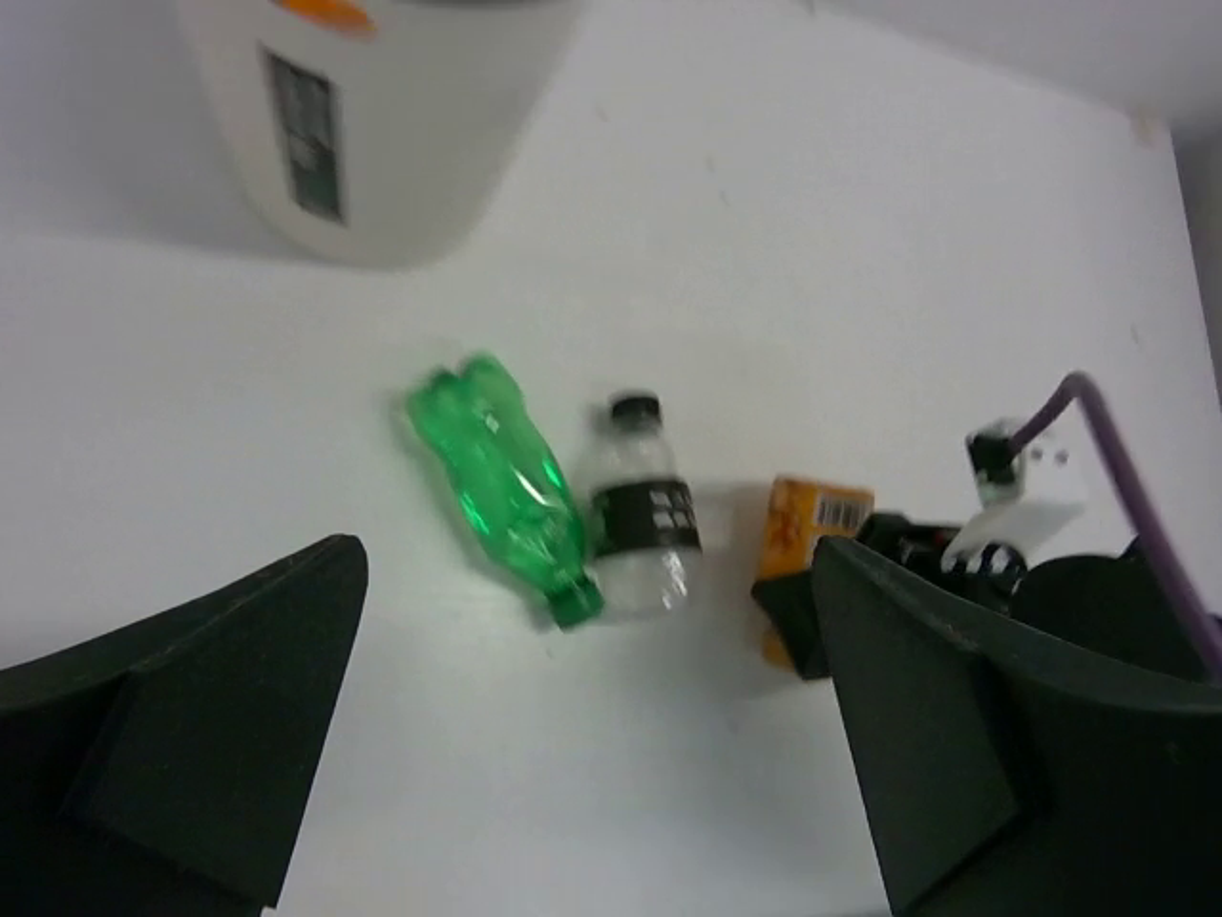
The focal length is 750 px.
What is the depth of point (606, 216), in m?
0.520
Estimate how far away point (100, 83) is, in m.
0.420
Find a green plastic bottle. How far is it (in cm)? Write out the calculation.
Pixel: (468, 411)
Edge pixels: (444, 369), (587, 618)
Span in pixels = √((587 − 444)² + (618 − 369)²) = 287 px
Physical span ≈ 15.8 cm
Depth = focal length × physical span / span in pixels = 750 × 15.8 / 287 = 41.3 cm
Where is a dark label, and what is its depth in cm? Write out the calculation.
Pixel: (646, 514)
Edge pixels: (596, 521), (693, 513)
Span in pixels = √((693 − 596)² + (521 − 513)²) = 97 px
Physical span ≈ 5.6 cm
Depth = focal length × physical span / span in pixels = 750 × 5.6 / 97 = 43.3 cm
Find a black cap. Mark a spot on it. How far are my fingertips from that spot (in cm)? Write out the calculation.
Where the fingertips would meet: at (586, 551), depth ≈ 14.9 cm
Black cap: at (634, 409), depth ≈ 46.0 cm
Forward = object depth − fingertip depth = 46.0 − 14.9 = 31.1 cm
Right of the fingertips ≈ 1.7 cm
Down from the fingertips ≈ -5.3 cm
Straight-line distance = √(forward² + right² + down²) = √(31.1² + 1.7² + (-5.3)²) = 31.6 cm
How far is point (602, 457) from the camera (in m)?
0.470
